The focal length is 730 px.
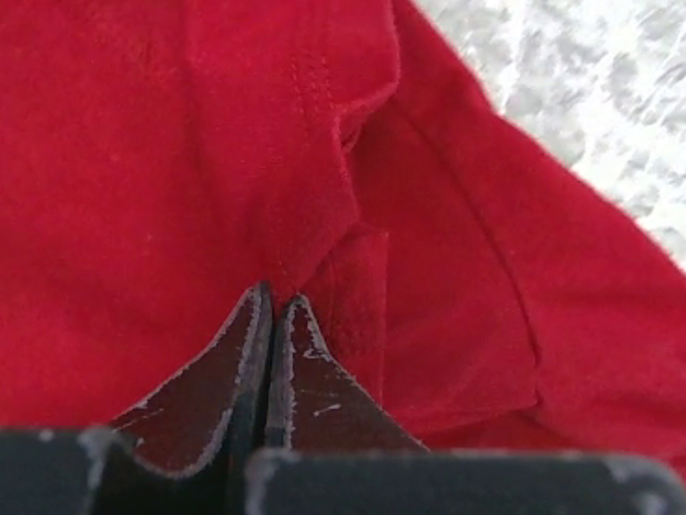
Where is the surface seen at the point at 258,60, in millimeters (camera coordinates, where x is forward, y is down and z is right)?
(190, -52, -23)

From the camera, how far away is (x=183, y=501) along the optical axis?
1.71 inches

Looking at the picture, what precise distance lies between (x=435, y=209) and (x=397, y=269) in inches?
0.87

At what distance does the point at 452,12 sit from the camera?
0.232m

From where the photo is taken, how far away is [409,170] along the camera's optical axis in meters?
0.223

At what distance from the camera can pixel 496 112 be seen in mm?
238

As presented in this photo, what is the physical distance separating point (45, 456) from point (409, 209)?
0.634ft

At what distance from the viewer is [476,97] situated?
22.2cm

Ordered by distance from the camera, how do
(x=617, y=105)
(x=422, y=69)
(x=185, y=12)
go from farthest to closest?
(x=617, y=105)
(x=422, y=69)
(x=185, y=12)

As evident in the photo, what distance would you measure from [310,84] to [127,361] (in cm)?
8.9

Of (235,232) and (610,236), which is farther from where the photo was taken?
(610,236)

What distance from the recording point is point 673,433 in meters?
0.239

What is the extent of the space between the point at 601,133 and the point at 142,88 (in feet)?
0.497

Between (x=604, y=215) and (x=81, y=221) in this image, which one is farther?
(x=604, y=215)

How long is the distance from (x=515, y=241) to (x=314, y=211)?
72mm

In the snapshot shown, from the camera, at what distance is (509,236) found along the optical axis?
0.225m

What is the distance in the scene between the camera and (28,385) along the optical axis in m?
0.192

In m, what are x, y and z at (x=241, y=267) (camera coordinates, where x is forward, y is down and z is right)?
(0.198, 0.003, -0.028)

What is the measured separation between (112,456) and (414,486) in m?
0.016

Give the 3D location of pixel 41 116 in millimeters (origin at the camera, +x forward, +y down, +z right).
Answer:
(192, -38, -82)

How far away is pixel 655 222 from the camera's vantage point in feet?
0.838

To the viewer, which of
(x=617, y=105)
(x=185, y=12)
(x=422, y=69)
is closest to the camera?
(x=185, y=12)

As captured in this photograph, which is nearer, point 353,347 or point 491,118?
point 353,347
